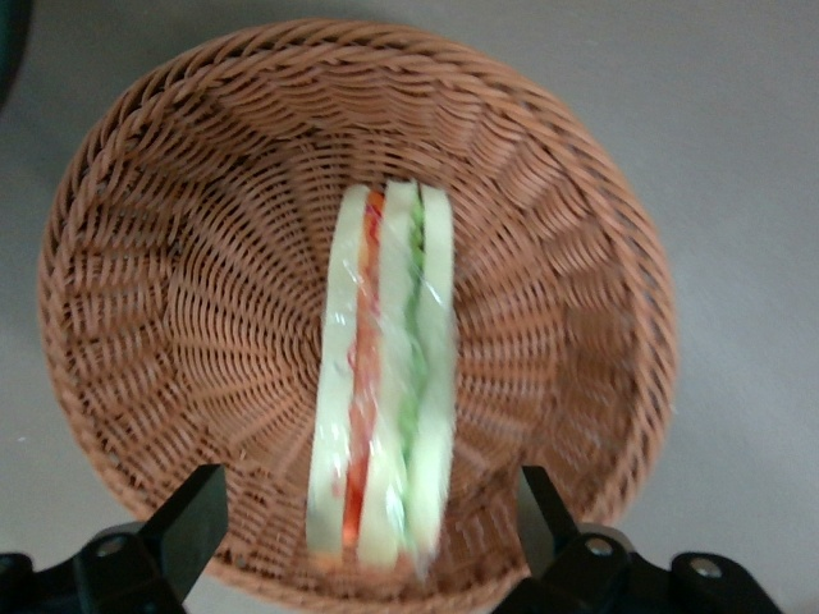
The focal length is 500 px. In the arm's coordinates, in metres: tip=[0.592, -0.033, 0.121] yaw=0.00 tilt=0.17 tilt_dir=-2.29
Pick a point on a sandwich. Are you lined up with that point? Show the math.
Sandwich: pixel (384, 384)
Spot straight below the gripper: (378, 465)
Gap right in the picture ≈ 0.000 m
Gap up in the picture ≈ 0.022 m
Picture right, in the arm's axes = (cos(yaw), sin(yaw)) = (cos(0.00), sin(0.00)) = (1.000, 0.000)
Picture up, in the arm's axes = (-sin(yaw), cos(yaw)) = (0.000, 1.000)
Move = gap right × picture right + gap up × picture up = 0.000 × (1.000, 0.000) + 0.022 × (0.000, 1.000) = (0.000, 0.022) m
Target = tip + move = (0.592, -0.033) + (0.000, 0.022) = (0.592, -0.011) m
Distance to move = √(0.000² + 0.022²) = 0.022 m
Lined up (within 0.02 m)? 0.022 ≥ 0.02, so no
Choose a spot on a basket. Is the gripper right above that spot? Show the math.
Basket: pixel (168, 256)
Spot straight below the gripper: (378, 465)
Gap right in the picture ≈ -0.132 m
Gap up in the picture ≈ 0.050 m
Picture right, in the arm's axes = (cos(yaw), sin(yaw)) = (cos(0.00), sin(0.00)) = (1.000, 0.000)
Picture up, in the arm's axes = (-sin(yaw), cos(yaw)) = (0.000, 1.000)
Move = gap right × picture right + gap up × picture up = -0.132 × (1.000, 0.000) + 0.050 × (0.000, 1.000) = (-0.132, 0.050) m
Target = tip + move = (0.592, -0.033) + (-0.132, 0.050) = (0.460, 0.017) m
Distance to move = √((-0.132)² + 0.050²) = 0.141 m
Lined up (within 0.02 m)? 0.141 ≥ 0.02, so no
